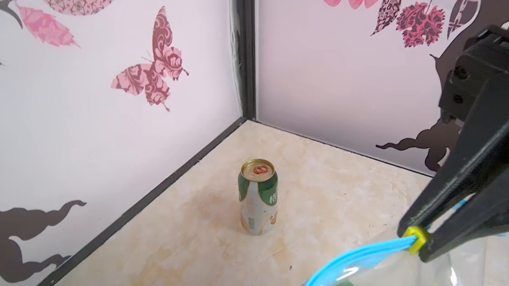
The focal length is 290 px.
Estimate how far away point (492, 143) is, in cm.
12.5
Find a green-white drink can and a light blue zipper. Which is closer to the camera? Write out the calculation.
Green-white drink can: at (257, 176), depth ≈ 45.3 cm
Light blue zipper: at (372, 253), depth ≈ 11.4 cm
Compare the depths: 11.4 < 45.3
Closer to the camera: light blue zipper
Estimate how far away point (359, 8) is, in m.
0.606
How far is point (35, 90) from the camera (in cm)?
39.6
